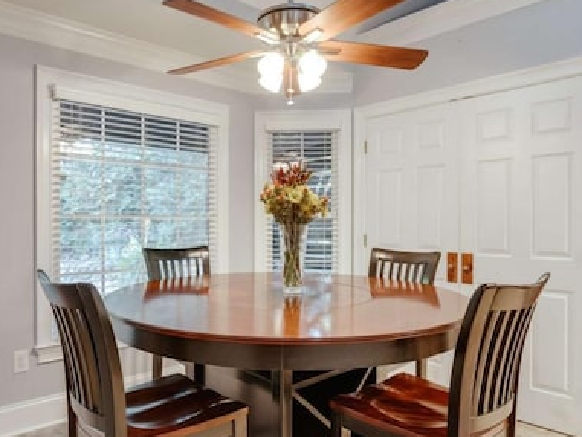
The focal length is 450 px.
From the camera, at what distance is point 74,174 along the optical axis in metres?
2.82

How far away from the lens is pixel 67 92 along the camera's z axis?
276 cm

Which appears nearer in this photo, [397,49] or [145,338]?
[145,338]

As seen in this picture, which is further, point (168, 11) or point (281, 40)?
point (168, 11)

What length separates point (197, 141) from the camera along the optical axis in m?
3.56

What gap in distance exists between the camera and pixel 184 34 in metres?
2.92

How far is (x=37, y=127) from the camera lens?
8.64 ft

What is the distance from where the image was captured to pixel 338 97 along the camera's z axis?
391 cm

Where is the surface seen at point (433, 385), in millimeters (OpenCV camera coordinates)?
(545, 652, 1791)

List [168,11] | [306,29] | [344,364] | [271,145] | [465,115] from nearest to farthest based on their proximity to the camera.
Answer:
[344,364] → [306,29] → [168,11] → [465,115] → [271,145]

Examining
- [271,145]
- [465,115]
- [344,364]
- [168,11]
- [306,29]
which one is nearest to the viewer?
[344,364]

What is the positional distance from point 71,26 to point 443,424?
9.46 feet

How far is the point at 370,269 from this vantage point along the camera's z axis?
2.81 meters

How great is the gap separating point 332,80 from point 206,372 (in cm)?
266

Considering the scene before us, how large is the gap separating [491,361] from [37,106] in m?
2.69

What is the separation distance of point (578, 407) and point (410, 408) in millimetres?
1727

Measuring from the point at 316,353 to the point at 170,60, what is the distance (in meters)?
2.63

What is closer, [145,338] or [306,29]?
[145,338]

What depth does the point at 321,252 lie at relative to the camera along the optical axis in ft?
13.0

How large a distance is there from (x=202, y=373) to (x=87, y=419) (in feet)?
2.66

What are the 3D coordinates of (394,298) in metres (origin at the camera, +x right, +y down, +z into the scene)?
(0.45, 0.35, 2.01)

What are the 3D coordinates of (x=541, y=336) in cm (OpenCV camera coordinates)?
(151, 72, 286)

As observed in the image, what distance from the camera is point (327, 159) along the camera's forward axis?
395cm
